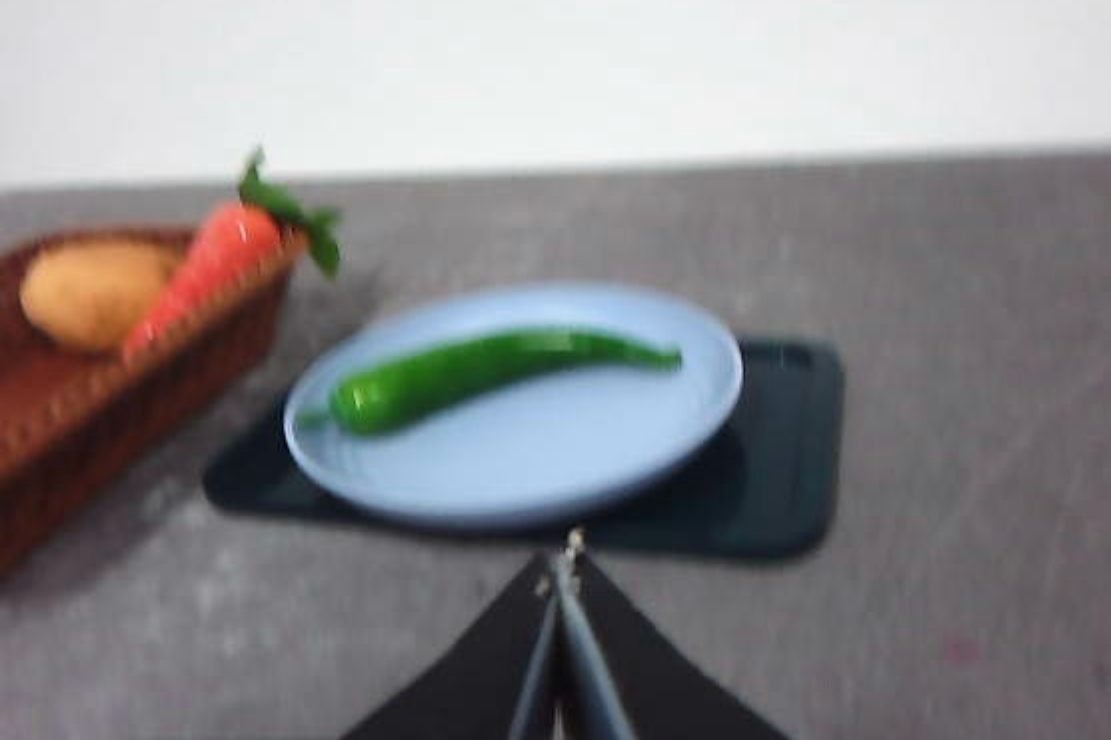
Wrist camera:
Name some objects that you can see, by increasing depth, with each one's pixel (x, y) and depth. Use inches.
1. black tray: [764, 487], 13.9 in
2. light blue plate: [568, 447], 15.3 in
3. green chili pepper: [402, 391], 16.0 in
4. yellow potato: [86, 297], 18.8 in
5. red carrot: [234, 237], 19.2 in
6. green chili pepper: [320, 225], 21.0 in

